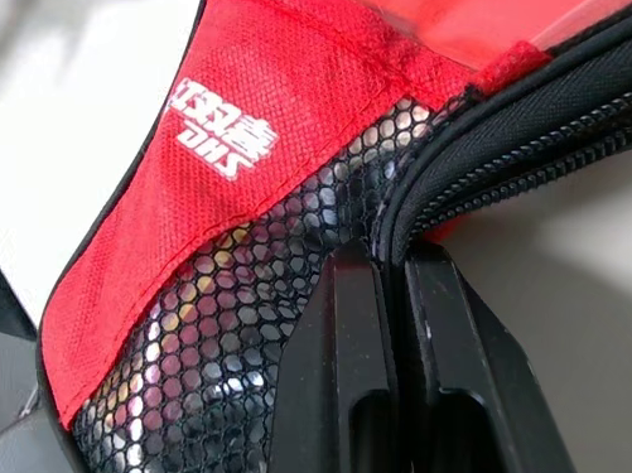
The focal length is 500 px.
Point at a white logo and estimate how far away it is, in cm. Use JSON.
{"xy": [231, 139], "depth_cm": 11.0}
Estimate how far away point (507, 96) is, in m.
0.07
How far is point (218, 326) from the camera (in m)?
0.10
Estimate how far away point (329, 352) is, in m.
0.07
